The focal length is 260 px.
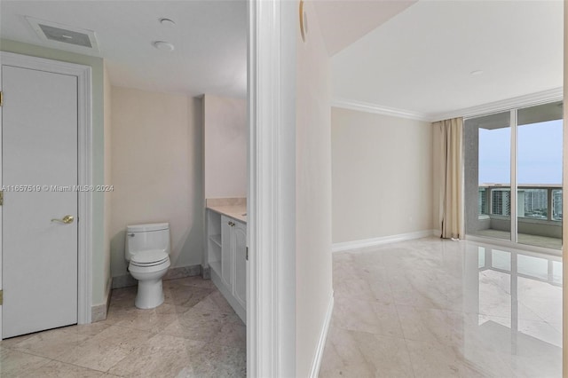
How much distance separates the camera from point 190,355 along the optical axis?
1809mm

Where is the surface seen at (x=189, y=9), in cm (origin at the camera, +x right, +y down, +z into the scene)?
(-59, -113, 167)

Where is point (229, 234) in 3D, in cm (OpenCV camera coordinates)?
(-50, 42, 242)

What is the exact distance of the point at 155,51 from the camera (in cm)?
220

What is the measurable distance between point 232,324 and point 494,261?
380 cm

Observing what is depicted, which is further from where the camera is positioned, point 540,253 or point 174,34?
point 540,253

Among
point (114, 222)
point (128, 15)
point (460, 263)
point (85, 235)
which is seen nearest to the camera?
point (128, 15)

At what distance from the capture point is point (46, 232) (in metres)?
2.12

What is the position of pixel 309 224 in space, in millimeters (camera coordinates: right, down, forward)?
(135, 192, 1417)

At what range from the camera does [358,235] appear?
181 inches

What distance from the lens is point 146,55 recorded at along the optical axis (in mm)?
2266

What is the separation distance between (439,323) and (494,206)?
12.6ft

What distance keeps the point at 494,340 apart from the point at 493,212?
3854 mm

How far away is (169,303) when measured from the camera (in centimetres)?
259

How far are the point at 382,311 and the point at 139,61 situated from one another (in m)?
3.11

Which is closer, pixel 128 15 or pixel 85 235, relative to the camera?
pixel 128 15

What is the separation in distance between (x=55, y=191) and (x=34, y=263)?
586 mm

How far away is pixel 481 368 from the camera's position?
5.33 ft

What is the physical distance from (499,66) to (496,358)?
306 centimetres

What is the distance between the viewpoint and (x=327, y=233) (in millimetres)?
2107

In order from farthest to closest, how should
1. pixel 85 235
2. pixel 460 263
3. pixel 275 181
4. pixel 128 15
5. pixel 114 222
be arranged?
pixel 460 263 > pixel 114 222 > pixel 85 235 > pixel 128 15 > pixel 275 181

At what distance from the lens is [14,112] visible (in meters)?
2.01

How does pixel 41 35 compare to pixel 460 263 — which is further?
pixel 460 263
